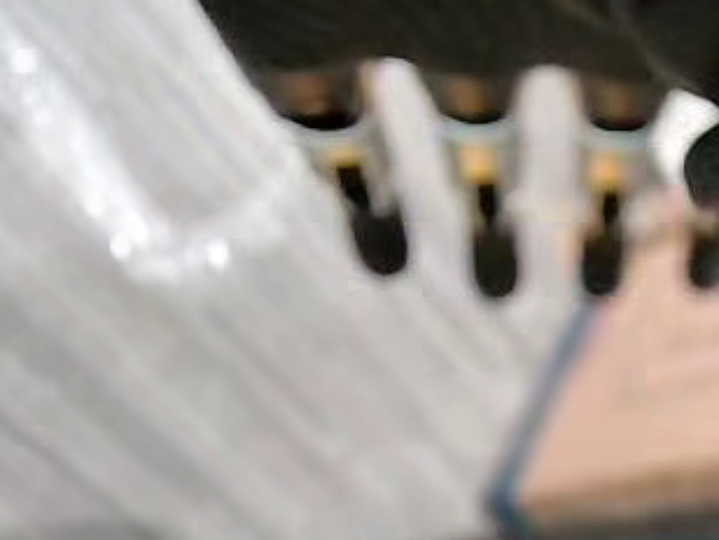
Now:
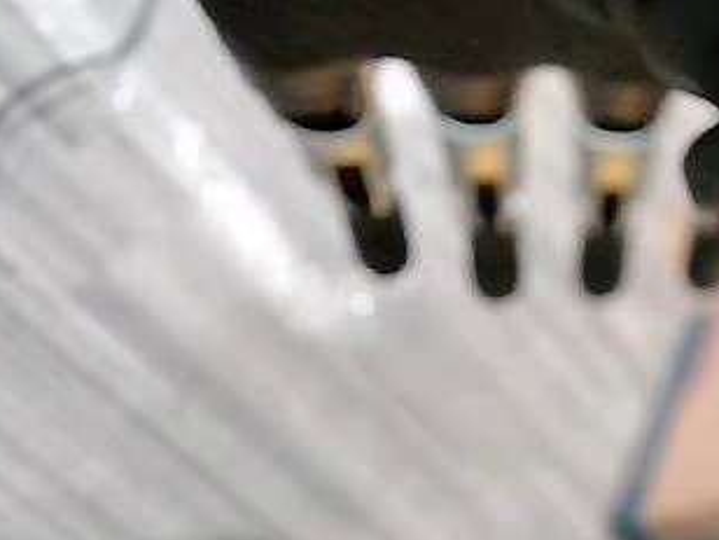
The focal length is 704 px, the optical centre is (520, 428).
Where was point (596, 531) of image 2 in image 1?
[469, 510]
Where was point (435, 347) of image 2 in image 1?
[303, 311]
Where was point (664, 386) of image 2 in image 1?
[545, 368]
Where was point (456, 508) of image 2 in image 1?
[318, 480]
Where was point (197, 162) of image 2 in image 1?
[30, 87]
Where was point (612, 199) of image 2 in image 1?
on the gripper
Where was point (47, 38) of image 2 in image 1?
out of view
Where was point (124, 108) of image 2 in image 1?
out of view
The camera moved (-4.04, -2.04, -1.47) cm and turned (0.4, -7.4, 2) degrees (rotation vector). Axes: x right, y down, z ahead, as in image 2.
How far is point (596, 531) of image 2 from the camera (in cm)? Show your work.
Same point in image 1: (469, 510)
Lens distortion: small
Without the rotation = (469, 510) rotated by (-0.4, 7.4, -2) degrees = (563, 515)
Parallax in x = 563 - 596 = -33 px
Pixels from centre = 563 - 520 = 43 px
Depth = (focal length × move right - pixels from centre × move ahead) / parallax = (704 × (-4.04) - 43 × (-1.47)) / (-33) = (-2844.16 - (-63.21)) / (-33) = -2780.95 / (-33) = 84.3 cm
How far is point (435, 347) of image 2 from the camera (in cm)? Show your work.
Same point in image 1: (303, 311)
Lens distortion: small
Without the rotation = (303, 311) rotated by (-0.4, 7.4, -2) degrees = (396, 325)
Parallax in x = 396 - 435 = -39 px
Pixels from centre = 396 - 520 = -124 px
Depth = (focal length × move right - pixels from centre × move ahead) / parallax = (704 × (-4.04) - (-124) × (-1.47)) / (-39) = (-2844.16 - 182.28) / (-39) = -3026.44 / (-39) = 77.6 cm
